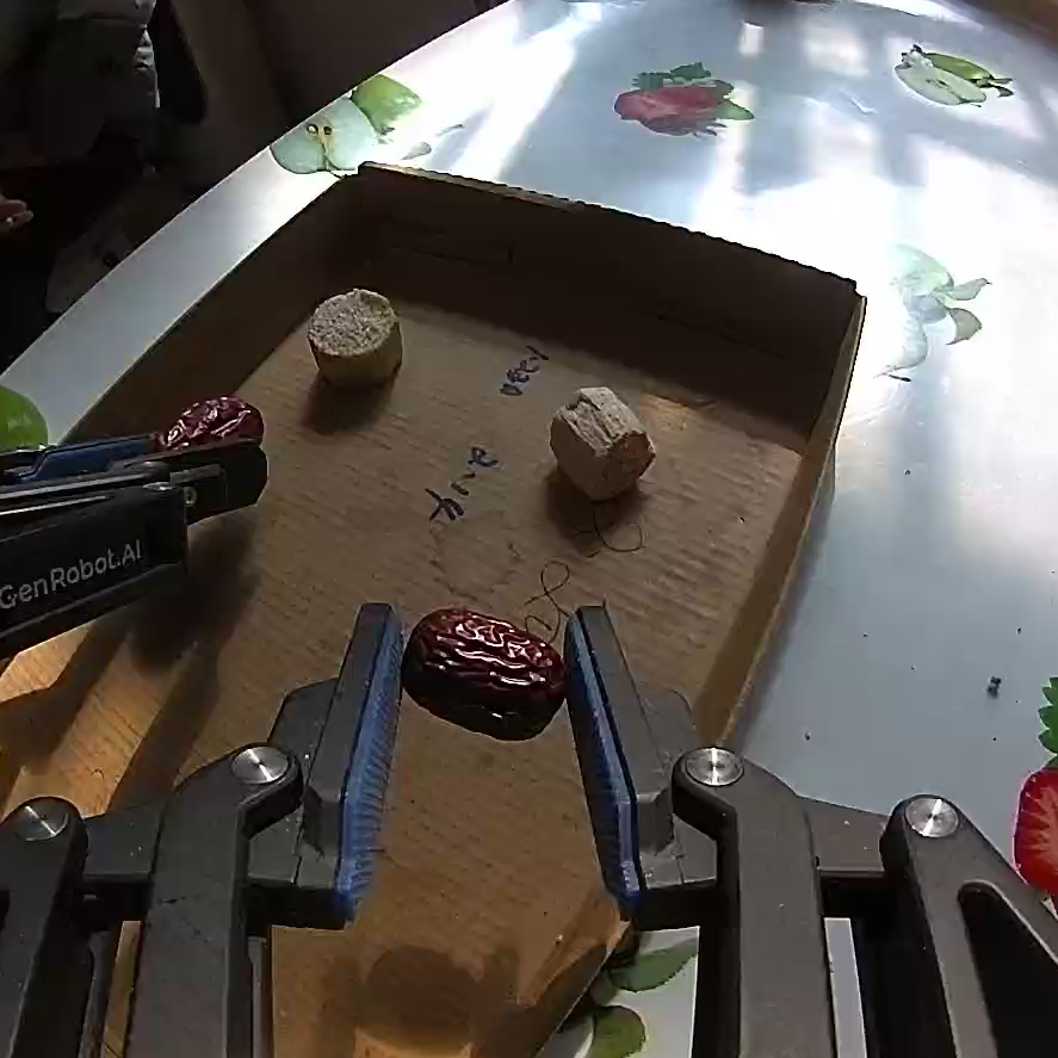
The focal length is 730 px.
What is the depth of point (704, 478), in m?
0.207
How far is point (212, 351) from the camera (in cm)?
25.6
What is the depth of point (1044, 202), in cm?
26.3
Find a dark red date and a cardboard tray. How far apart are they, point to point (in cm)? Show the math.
Dark red date: pixel (483, 674), depth ≈ 11.2 cm
Cardboard tray: pixel (416, 492), depth ≈ 22.0 cm
Difference across the image ≈ 2.8 cm
Depth difference = 22.0 − 11.2 = 10.8 cm
Straight-line distance = √(difference across the image² + depth difference²) = √(2.8² + 10.8²) = 11.2 cm
